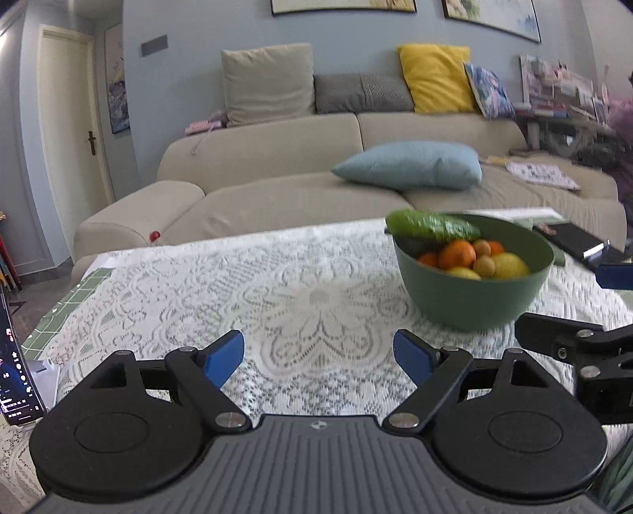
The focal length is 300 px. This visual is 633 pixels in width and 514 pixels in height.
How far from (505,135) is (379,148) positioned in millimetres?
954

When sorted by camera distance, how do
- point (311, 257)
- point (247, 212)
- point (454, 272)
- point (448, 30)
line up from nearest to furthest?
point (454, 272) → point (311, 257) → point (247, 212) → point (448, 30)

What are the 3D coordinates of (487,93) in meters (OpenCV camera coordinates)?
(0.889, -0.903, 1.173)

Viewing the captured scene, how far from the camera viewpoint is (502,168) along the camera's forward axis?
39.68 inches

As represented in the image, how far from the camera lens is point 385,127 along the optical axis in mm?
1256

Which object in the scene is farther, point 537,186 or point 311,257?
point 537,186

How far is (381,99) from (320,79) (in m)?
0.319

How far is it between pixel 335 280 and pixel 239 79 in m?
1.249

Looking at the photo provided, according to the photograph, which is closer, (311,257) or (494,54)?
(311,257)

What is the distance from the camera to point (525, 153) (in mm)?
1161

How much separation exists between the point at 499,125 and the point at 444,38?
59.6cm

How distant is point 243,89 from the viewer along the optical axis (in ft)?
3.939

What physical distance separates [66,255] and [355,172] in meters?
2.418

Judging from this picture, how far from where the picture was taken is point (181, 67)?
1.197m

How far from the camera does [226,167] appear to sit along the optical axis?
49.19 inches

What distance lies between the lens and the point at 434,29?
1167 millimetres

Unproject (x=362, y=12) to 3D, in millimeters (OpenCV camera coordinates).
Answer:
(234, -1340, 1128)

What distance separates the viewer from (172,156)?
4.062ft

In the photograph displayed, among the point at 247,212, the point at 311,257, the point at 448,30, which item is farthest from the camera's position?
the point at 448,30

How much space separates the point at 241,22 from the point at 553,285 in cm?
169.4

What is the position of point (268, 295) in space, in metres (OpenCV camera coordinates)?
(-0.067, 0.042, 0.399)

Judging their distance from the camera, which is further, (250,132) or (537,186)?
(250,132)

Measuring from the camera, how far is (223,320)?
354 mm
